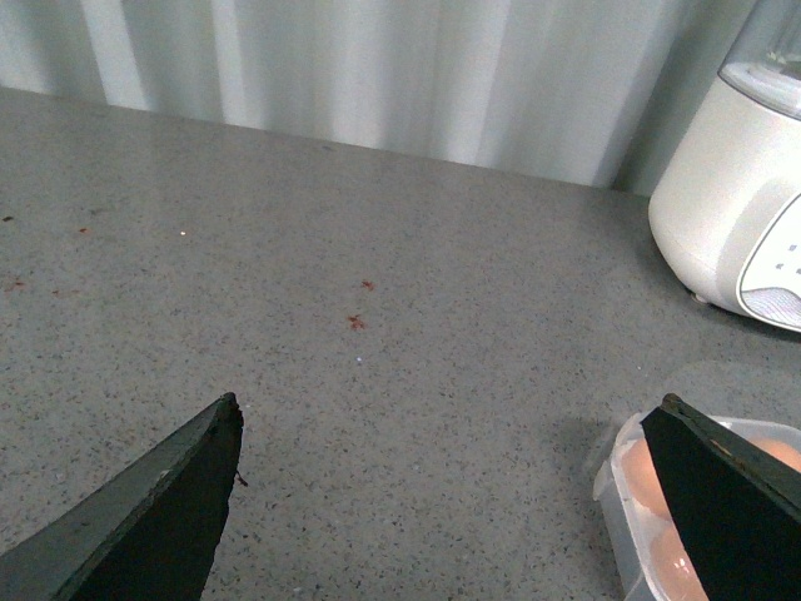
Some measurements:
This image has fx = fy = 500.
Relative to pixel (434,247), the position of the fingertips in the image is lower.
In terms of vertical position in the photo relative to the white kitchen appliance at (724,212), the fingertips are further down.
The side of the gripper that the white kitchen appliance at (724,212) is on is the right.
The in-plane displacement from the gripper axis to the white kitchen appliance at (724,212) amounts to 25.3 centimetres right and 6.4 centimetres down.
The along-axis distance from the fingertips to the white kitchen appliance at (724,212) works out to 30.7 centimetres.
